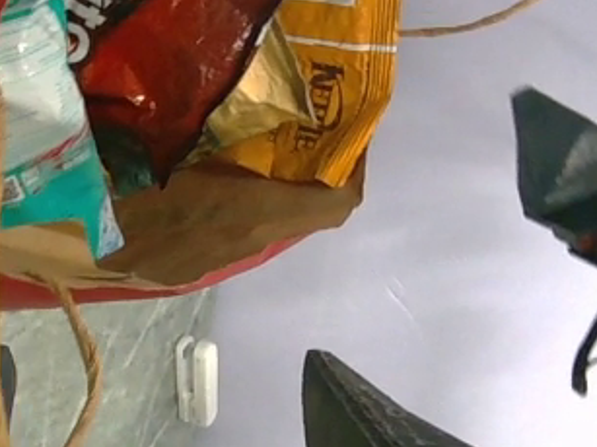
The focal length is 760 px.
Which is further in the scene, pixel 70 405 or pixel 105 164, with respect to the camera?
pixel 70 405

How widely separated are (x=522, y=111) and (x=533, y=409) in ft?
1.529

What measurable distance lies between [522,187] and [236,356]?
54.1 centimetres

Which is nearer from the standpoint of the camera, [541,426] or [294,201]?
[294,201]

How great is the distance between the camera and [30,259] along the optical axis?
0.667ft

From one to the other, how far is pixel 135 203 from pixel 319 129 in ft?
0.391

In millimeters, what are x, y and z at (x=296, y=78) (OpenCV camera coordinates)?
(-2, -78, 422)

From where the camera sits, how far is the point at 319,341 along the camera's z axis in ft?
2.970

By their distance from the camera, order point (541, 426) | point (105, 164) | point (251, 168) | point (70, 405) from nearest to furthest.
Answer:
point (105, 164)
point (251, 168)
point (70, 405)
point (541, 426)

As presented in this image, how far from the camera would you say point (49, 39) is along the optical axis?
0.299 meters

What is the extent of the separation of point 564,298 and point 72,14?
2.041 feet

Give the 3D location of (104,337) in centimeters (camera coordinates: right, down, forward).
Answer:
(-17.4, 10.2, 66.3)

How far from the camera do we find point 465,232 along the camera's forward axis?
0.862 meters

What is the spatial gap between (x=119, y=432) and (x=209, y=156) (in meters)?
0.384

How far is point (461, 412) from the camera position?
0.849 m

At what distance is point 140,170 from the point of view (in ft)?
1.316

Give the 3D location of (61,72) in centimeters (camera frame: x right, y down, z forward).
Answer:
(-9.8, -6.3, 30.9)

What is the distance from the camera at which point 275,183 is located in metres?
0.442

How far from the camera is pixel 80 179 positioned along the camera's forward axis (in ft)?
1.121

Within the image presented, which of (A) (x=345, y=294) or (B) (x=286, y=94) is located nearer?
(B) (x=286, y=94)

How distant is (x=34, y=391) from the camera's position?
574 mm

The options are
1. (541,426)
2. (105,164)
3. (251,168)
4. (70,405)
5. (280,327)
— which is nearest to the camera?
(105,164)

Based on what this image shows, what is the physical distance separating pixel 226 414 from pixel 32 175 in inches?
26.42
